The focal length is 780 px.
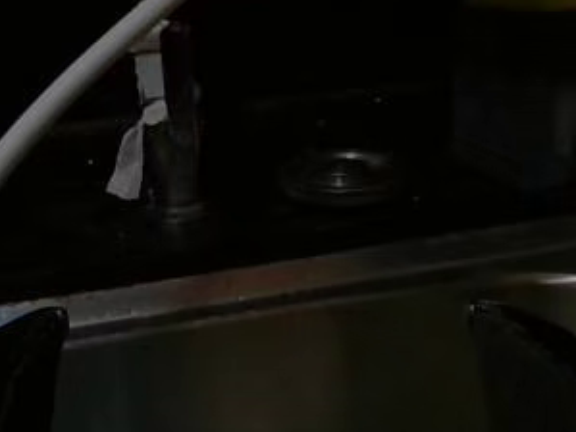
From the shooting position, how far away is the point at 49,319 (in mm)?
94

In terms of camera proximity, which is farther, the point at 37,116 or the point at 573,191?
the point at 573,191

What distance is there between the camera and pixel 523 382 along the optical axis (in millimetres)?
96

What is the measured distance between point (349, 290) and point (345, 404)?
6.6 centimetres

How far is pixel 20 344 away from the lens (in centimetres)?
8.7

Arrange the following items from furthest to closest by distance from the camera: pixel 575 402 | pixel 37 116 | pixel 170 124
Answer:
pixel 170 124, pixel 37 116, pixel 575 402

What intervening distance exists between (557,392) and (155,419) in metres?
0.361

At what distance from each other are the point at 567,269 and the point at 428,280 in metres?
0.076

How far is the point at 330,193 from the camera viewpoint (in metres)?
0.469

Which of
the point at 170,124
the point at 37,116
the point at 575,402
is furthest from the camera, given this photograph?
the point at 170,124

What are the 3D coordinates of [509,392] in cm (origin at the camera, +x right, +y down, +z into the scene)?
(2.7, 2.2, 10.0)

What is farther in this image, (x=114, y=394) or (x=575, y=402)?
(x=114, y=394)

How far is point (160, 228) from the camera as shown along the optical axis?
452mm

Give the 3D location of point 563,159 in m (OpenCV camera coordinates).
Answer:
(0.161, -0.034, 0.478)

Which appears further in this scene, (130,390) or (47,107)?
(130,390)

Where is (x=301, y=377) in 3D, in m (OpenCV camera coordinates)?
(0.007, 0.089, 0.435)

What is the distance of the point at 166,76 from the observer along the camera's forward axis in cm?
41.0

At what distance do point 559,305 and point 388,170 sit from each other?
12.4cm

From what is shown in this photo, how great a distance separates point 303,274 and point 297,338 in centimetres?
3.5

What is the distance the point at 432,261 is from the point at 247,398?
12.9cm

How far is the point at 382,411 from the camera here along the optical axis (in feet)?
1.481

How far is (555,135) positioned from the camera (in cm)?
47.3

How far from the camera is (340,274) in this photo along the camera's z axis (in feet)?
1.440
